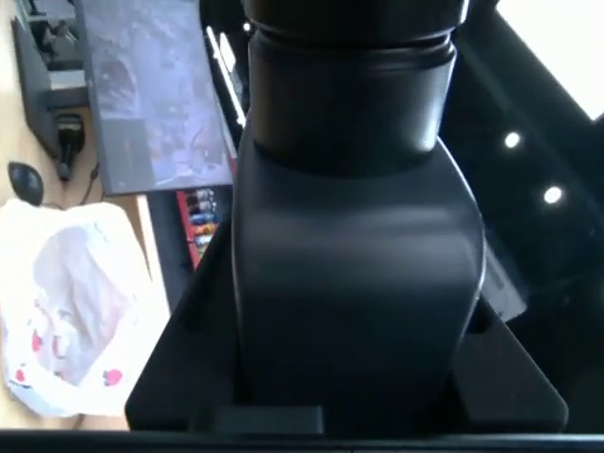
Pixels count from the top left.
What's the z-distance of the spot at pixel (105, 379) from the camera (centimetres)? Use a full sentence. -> The distance between the lens and the spot at pixel (105, 379) is 60.2 centimeters.
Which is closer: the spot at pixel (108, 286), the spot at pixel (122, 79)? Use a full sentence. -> For the spot at pixel (108, 286) versus the spot at pixel (122, 79), closer to the camera is the spot at pixel (108, 286).
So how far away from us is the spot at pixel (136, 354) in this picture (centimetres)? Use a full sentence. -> In camera coordinates, the spot at pixel (136, 354) has a depth of 62.6 centimeters.
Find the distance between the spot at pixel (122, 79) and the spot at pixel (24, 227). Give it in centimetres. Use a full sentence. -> As the crow flies, the spot at pixel (122, 79) to the spot at pixel (24, 227) is 54.6 centimeters.
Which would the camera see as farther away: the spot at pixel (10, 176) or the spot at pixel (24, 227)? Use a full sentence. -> Out of the spot at pixel (10, 176) and the spot at pixel (24, 227), the one further from the camera is the spot at pixel (10, 176).
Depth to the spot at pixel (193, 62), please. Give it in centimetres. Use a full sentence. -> Measured from the camera, the spot at pixel (193, 62) is 100.7 centimeters away.
